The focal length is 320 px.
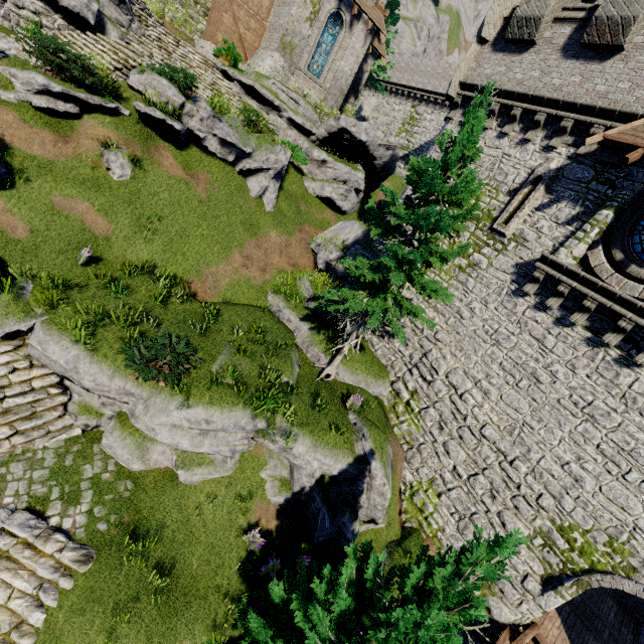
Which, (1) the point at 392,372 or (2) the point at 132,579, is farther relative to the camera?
(1) the point at 392,372

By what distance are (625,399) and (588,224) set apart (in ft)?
17.7

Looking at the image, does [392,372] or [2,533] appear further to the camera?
[392,372]

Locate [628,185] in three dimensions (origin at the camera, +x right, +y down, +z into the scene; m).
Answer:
(9.21, -4.10, 9.68)

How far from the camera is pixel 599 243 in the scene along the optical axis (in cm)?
1032

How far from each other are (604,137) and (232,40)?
23.4m

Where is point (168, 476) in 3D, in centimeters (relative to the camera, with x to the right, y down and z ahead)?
(-465, 468, 976)

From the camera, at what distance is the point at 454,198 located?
991 cm

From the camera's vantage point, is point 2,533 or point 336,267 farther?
point 336,267

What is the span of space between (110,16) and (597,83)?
21.4 meters

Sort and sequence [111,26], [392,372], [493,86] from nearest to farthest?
[493,86], [392,372], [111,26]

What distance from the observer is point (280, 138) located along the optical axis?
22.0m

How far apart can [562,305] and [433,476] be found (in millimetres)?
7680

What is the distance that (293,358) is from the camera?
13.0m

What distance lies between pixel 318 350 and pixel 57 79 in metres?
13.7

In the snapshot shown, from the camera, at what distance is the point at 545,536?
33.4 feet

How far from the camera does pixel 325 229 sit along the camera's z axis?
2161 centimetres

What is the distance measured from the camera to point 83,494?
8.63 m

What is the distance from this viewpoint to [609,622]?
1270cm

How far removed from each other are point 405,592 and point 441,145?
37.4 feet

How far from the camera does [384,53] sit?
2659 centimetres

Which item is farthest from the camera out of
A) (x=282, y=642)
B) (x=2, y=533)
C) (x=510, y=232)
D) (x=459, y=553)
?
(x=510, y=232)

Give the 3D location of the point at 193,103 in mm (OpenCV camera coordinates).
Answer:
(-5939, -10132, 14906)
